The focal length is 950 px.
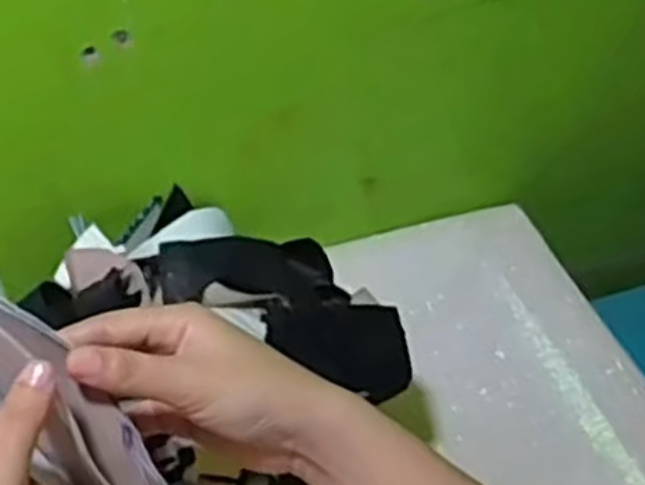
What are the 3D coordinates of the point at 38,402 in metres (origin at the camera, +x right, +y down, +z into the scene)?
(-0.110, 0.062, 0.358)

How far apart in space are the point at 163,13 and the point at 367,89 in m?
0.197

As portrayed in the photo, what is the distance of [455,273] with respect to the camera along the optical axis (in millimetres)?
869

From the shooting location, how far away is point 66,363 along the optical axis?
15.00 inches

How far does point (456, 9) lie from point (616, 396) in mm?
330

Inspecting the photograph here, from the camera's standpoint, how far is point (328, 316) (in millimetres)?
645

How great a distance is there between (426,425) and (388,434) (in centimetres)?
37.4

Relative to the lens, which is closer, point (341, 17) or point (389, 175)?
point (341, 17)

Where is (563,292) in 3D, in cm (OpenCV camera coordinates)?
(20.5, 4.4, 85.4)

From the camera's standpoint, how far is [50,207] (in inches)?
29.21

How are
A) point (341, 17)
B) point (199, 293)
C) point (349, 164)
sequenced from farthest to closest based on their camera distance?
point (349, 164)
point (341, 17)
point (199, 293)

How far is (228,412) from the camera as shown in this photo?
39.6 cm

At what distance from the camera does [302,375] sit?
1.356ft

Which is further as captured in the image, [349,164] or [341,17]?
[349,164]

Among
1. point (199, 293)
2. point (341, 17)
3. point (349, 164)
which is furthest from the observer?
point (349, 164)

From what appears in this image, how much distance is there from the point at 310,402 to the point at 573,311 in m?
0.488

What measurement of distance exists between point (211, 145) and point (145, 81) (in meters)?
0.093

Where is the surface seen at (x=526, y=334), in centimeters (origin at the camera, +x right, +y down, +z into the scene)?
(16.9, 7.8, 83.1)

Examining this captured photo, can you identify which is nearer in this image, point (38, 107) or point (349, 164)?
point (38, 107)

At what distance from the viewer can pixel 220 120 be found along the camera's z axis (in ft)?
2.479

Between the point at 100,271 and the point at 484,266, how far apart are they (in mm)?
349

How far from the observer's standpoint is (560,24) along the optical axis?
86.3cm

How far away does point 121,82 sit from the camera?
69.4cm
